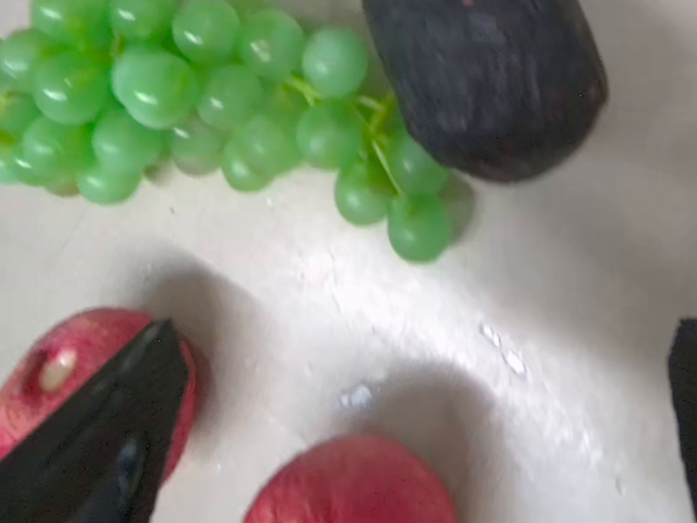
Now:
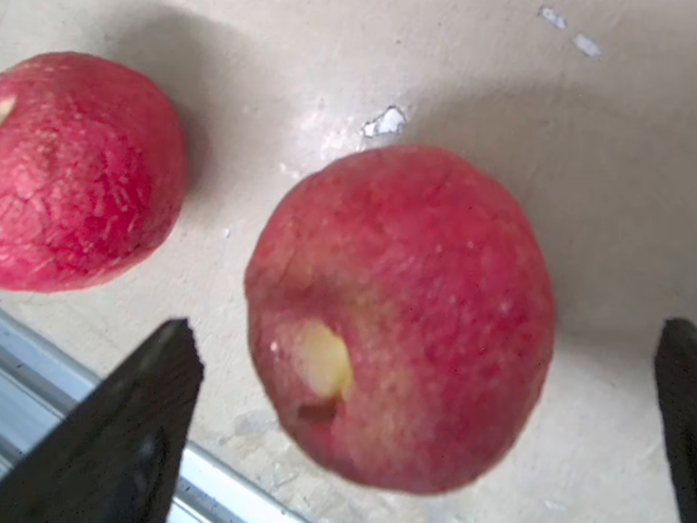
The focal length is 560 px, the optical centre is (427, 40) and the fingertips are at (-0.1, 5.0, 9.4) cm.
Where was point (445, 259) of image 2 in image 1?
out of view
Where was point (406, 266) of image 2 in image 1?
out of view
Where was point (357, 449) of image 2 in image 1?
out of view
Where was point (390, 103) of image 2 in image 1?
[362, 380]
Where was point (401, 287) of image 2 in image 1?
out of view
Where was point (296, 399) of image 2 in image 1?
out of view
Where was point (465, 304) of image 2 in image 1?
out of view
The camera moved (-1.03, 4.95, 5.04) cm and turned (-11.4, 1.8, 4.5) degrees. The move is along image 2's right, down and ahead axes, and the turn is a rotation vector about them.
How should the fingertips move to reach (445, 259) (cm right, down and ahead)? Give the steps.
Match in image 1: out of view, so can't triangulate
Estimated depth ≈ 9.1 cm
Right of the camera ≈ 0.3 cm
Down from the camera ≈ 3.3 cm
Offset = (right, down, depth) - fingertips = (0.3, 3.3, 9.1) - (-0.1, 5.0, 9.4) = (0.4, -1.7, -0.3) cm
Would closing now pinch that exact spot? maybe
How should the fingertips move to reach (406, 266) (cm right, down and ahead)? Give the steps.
Match in image 1: out of view, so can't triangulate
Estimated depth ≈ 9.0 cm
Right of the camera ≈ -0.3 cm
Down from the camera ≈ 3.4 cm
Offset = (right, down, depth) - fingertips = (-0.3, 3.4, 9.0) - (-0.1, 5.0, 9.4) = (-0.2, -1.6, -0.4) cm
Would closing now pinch that exact spot? maybe
